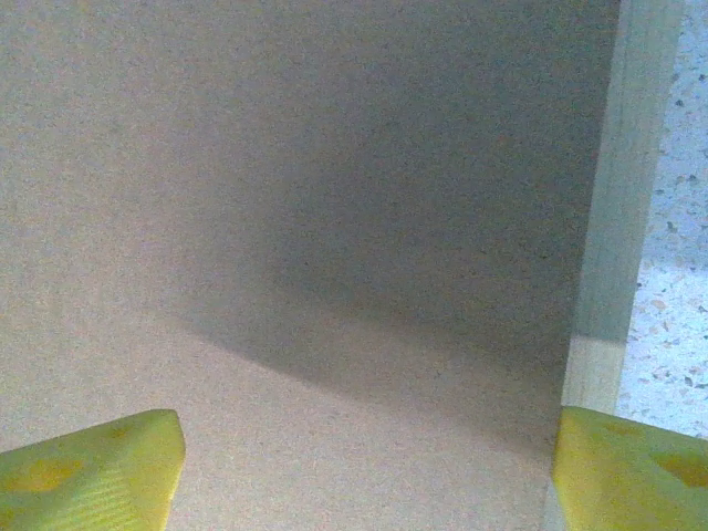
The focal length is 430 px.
| the spot at column 658, row 283 or the spot at column 597, row 461 in front | The spot at column 597, row 461. |
| farther target (the spot at column 657, row 200, the spot at column 139, row 448) | The spot at column 657, row 200. |
| camera-to-spot at column 684, row 135 distance | 4.8 inches. |
